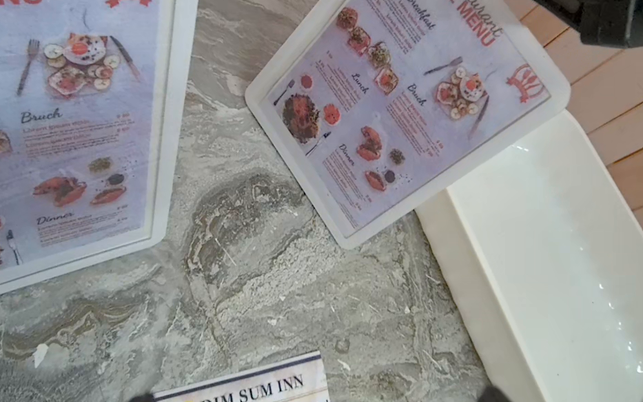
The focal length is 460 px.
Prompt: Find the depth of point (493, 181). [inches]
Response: Around 20.8 inches

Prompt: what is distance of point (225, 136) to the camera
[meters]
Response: Around 0.401 meters

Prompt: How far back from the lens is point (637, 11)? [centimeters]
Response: Around 20.3 centimeters

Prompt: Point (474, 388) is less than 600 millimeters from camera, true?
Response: Yes

